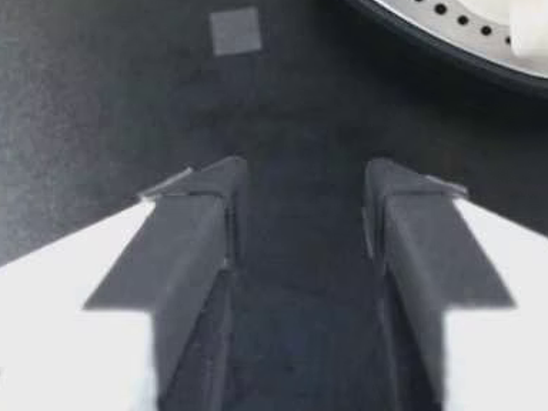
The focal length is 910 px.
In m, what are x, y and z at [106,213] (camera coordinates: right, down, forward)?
(-0.063, 0.003, 0.346)

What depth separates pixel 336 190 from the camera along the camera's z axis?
343mm

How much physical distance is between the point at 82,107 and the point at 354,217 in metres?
0.115

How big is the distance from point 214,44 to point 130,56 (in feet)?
0.111

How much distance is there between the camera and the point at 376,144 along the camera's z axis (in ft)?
1.136

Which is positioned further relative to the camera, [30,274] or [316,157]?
[316,157]

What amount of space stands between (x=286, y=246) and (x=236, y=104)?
60 millimetres

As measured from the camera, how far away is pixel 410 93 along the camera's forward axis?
1.153 ft

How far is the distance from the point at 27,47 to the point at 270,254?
0.429 ft

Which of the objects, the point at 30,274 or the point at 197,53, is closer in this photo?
the point at 30,274

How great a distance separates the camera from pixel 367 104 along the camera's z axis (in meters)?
0.351

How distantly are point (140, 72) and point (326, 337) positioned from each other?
128mm

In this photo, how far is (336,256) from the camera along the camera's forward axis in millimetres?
336

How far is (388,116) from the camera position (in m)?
0.349

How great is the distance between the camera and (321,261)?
336mm

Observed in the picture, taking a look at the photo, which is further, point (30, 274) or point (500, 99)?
point (500, 99)

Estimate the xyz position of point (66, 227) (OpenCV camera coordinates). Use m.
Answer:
(-0.078, 0.008, 0.346)

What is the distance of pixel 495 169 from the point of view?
13.41 inches

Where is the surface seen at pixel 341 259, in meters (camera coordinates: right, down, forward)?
(0.025, 0.020, 0.335)

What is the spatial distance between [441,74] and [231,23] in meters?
0.086

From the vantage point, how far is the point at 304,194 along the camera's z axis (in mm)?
343
